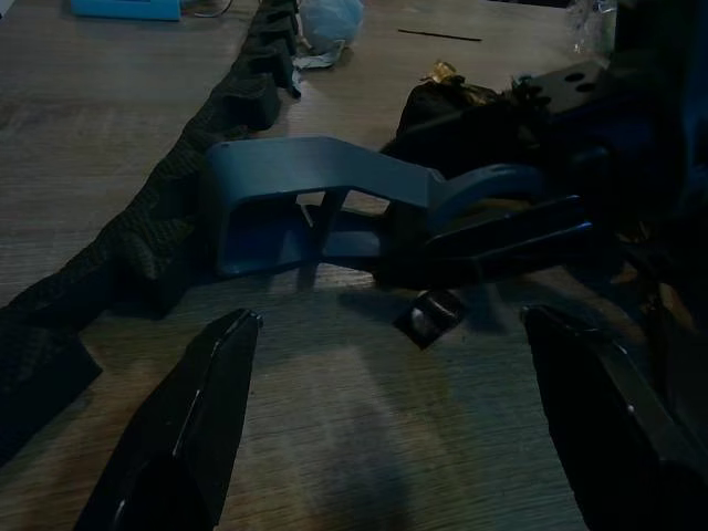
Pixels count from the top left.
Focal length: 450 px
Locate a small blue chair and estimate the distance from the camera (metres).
can't see any small blue chair

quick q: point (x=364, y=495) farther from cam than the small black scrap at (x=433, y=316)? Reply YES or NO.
NO

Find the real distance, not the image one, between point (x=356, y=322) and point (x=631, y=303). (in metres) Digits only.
0.13

